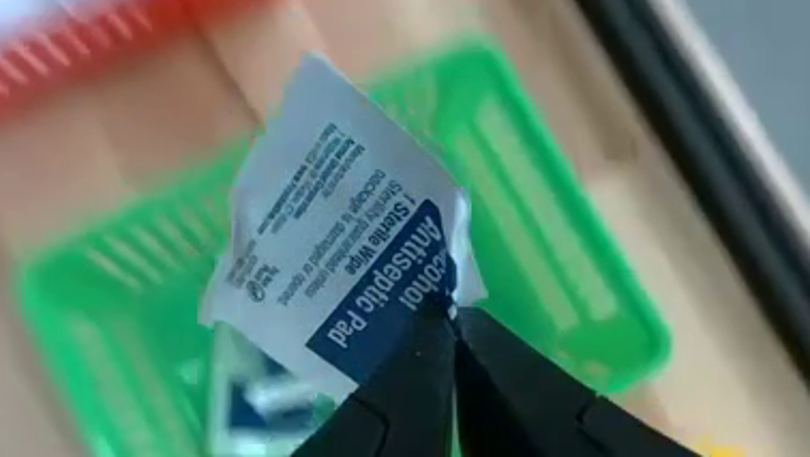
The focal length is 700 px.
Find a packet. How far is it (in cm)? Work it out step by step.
Position in the image: (348, 249)
Opposite edges: (239, 175), (456, 304)
Span in pixels = sqrt((456 - 239)^2 + (304 - 175)^2) = 252 px
Actual span: about 3.9 cm
Distance = focal length * actual span / span in pixels = 700 * 3.9 / 252 = 10.8 cm
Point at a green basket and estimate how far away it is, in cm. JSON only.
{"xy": [110, 286], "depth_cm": 21.8}
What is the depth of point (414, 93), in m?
0.22
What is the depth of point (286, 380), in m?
0.23
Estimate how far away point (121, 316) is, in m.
0.23
